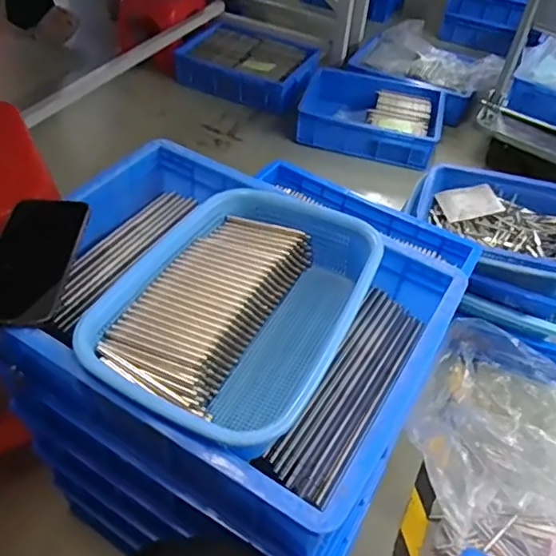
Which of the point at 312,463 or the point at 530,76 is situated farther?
the point at 530,76

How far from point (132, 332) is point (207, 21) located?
168.1cm

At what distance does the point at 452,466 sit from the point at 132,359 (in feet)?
2.149

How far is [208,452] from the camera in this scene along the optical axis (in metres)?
0.405

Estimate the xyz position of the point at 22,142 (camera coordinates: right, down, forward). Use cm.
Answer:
(-33.8, -17.9, 72.7)

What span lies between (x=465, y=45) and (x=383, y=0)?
39.0 cm

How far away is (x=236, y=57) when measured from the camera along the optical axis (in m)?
1.804

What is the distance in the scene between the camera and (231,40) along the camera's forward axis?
188.4cm

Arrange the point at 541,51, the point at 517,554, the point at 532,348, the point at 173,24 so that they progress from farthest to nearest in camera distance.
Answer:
1. the point at 173,24
2. the point at 541,51
3. the point at 532,348
4. the point at 517,554

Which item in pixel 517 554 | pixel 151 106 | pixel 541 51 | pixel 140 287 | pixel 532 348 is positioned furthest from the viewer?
pixel 151 106

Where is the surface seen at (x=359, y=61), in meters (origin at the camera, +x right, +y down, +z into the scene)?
(0.272, -0.717, 1.820)

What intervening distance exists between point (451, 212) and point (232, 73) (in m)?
0.918

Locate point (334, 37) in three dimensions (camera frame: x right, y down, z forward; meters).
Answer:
(0.182, -0.774, 1.770)

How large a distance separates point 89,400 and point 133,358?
3.17 inches

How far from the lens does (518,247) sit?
100.3 centimetres

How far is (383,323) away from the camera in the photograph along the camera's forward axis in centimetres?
57.4

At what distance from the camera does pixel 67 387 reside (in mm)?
516

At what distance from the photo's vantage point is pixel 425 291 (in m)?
0.583

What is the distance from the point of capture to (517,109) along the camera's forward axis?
1.498m

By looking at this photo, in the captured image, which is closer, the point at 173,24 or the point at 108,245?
the point at 108,245

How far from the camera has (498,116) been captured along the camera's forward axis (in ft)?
4.929

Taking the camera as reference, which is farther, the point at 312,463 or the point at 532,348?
the point at 532,348

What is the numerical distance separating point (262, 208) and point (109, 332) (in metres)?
0.232
